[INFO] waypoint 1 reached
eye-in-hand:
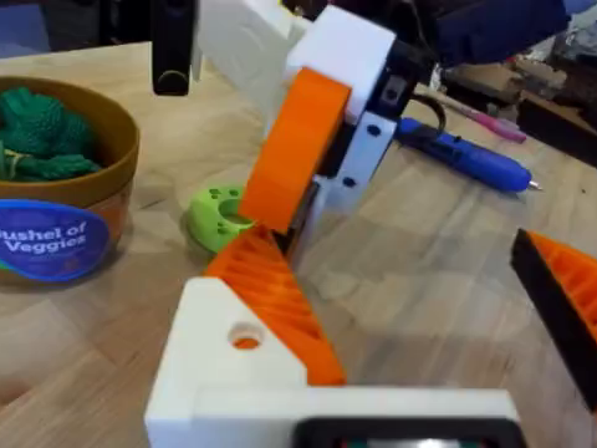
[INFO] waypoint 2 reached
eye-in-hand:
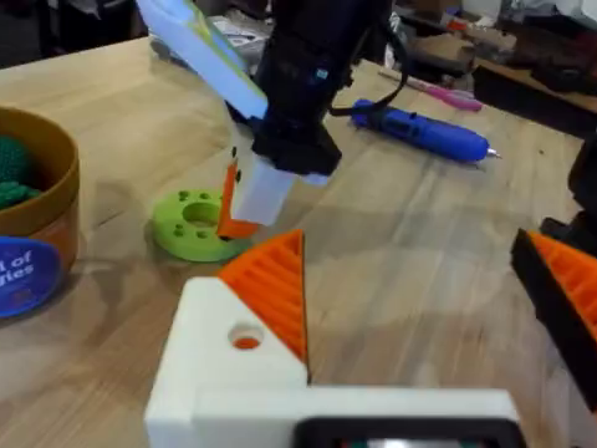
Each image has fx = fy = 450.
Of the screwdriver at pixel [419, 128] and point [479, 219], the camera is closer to point [479, 219].
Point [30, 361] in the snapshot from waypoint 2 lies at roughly 11.4 inches from the camera.
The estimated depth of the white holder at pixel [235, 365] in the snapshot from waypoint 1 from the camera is 3.6 inches.
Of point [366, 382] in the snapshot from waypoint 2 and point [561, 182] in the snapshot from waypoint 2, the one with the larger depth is point [561, 182] in the snapshot from waypoint 2.
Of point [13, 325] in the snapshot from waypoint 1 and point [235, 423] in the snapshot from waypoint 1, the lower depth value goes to point [235, 423] in the snapshot from waypoint 1.
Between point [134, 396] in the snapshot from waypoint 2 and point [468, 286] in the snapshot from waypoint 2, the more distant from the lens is point [468, 286] in the snapshot from waypoint 2.
